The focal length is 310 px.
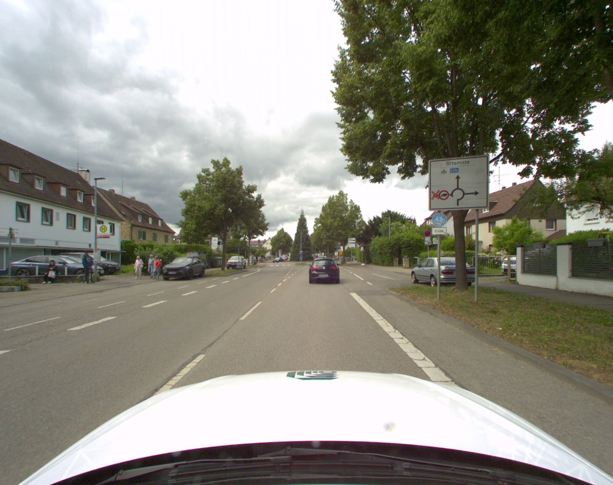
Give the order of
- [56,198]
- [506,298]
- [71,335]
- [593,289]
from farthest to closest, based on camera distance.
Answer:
[56,198] > [593,289] > [506,298] > [71,335]

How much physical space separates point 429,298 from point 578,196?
690 centimetres

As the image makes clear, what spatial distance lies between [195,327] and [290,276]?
55.8ft

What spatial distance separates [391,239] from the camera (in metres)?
36.2

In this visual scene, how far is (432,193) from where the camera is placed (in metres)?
9.28

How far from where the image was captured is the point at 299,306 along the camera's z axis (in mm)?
9241

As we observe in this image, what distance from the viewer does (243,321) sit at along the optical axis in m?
7.37

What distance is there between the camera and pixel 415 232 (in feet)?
127

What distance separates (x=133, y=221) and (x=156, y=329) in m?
48.7

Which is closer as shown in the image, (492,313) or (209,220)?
(492,313)

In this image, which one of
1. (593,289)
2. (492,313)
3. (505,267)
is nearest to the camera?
(492,313)

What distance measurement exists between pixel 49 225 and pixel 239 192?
16.1 m

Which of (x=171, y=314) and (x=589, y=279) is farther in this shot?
(x=589, y=279)

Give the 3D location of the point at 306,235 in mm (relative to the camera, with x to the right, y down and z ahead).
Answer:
(96, -1635, 73230)

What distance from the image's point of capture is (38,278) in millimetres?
16939

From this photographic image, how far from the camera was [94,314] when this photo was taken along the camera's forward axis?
8.61m

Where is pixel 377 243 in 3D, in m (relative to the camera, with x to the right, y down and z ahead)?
(8.81, 0.11, 37.93)

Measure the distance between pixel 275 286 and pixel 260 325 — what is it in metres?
8.93

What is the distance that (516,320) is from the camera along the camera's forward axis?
20.0 ft

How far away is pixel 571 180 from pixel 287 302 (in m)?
12.0

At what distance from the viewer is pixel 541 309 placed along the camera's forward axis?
745 centimetres

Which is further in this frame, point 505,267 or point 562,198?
point 505,267

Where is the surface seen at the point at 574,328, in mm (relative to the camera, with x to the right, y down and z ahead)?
(4925, 1567, 5567)
